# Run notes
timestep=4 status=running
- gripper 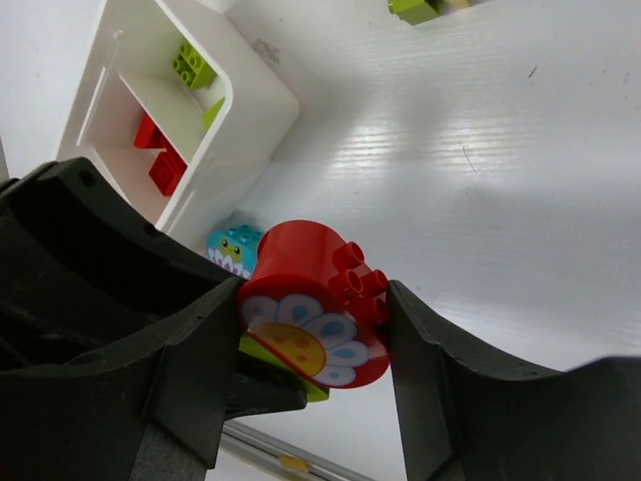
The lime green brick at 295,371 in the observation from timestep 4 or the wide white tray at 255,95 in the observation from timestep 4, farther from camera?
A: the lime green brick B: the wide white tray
B
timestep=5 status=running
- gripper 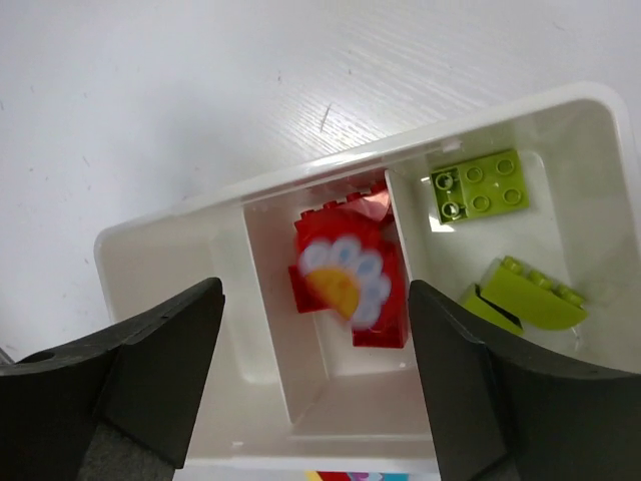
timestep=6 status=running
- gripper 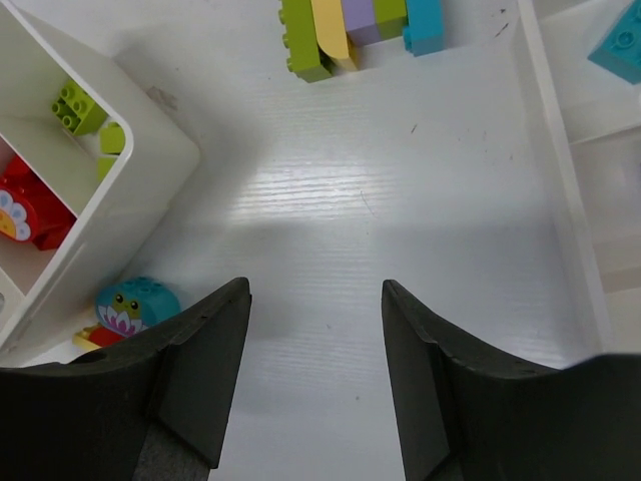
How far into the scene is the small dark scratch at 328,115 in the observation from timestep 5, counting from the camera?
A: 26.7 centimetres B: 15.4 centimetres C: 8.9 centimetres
A
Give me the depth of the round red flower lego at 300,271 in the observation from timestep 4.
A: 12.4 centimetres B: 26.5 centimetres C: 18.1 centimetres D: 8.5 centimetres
A
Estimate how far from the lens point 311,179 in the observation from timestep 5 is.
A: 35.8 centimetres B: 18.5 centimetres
B
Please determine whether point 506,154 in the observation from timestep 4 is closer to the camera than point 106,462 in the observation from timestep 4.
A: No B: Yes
A
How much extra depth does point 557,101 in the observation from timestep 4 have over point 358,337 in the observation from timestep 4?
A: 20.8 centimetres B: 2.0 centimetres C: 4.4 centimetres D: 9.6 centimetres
D
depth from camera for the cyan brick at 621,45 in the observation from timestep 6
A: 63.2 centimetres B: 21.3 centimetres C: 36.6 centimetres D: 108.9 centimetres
B
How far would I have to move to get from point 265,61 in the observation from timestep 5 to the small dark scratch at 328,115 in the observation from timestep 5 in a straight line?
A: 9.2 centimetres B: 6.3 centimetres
B
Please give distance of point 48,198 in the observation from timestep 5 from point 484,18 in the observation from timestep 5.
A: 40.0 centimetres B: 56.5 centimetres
A
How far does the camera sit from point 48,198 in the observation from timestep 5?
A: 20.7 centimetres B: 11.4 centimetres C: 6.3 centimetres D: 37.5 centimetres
D
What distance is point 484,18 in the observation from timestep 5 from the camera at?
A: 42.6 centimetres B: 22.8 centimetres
B
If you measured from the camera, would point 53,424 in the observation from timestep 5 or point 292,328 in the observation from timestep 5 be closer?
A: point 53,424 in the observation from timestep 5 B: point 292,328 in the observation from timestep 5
A
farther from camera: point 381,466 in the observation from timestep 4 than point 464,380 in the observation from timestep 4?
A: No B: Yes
B
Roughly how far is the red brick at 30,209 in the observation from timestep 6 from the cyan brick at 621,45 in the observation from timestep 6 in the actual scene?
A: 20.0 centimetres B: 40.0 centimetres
B
